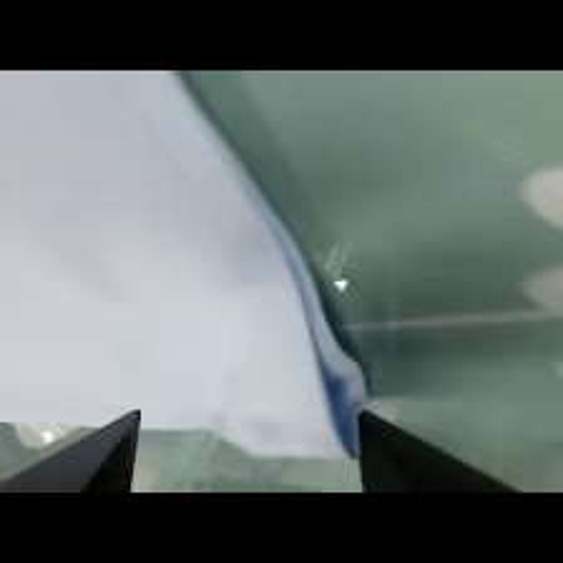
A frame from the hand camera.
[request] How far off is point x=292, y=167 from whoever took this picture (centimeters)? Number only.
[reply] 13.7
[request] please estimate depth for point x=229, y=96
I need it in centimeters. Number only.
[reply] 13.0
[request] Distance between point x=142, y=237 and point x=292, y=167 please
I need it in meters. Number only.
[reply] 0.060
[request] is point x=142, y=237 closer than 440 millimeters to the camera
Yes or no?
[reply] yes
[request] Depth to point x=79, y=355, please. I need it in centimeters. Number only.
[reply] 24.9
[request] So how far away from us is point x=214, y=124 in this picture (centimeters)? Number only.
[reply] 13.7
